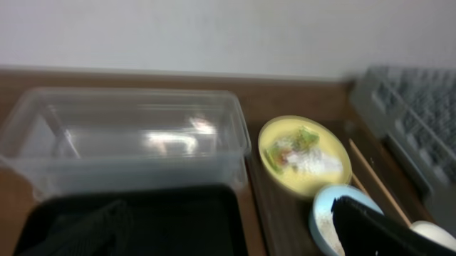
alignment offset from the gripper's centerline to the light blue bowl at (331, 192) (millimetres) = 167 right, 189 down
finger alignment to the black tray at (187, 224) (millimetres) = 63 left, 211 down
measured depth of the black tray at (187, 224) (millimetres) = 348
